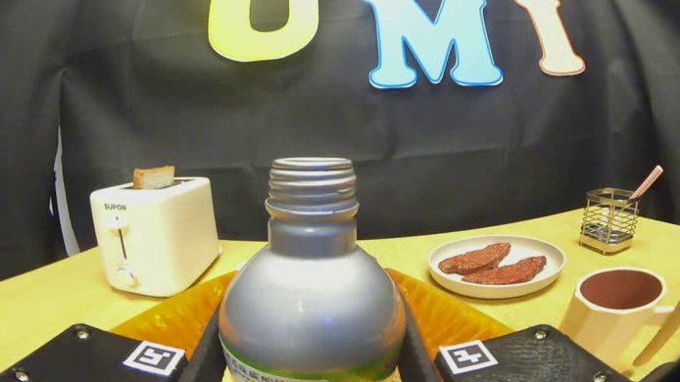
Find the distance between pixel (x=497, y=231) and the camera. Approximately 58.4 cm.
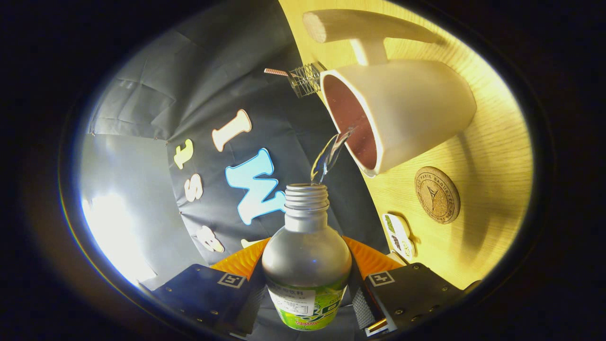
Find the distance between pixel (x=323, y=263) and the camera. Approximately 8.1 cm.
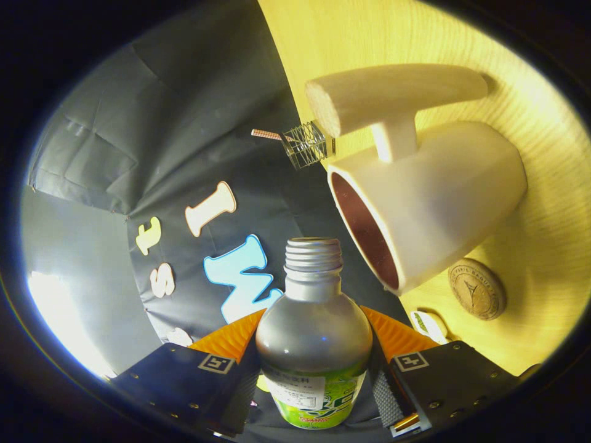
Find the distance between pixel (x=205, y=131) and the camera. Approximately 72.9 cm.
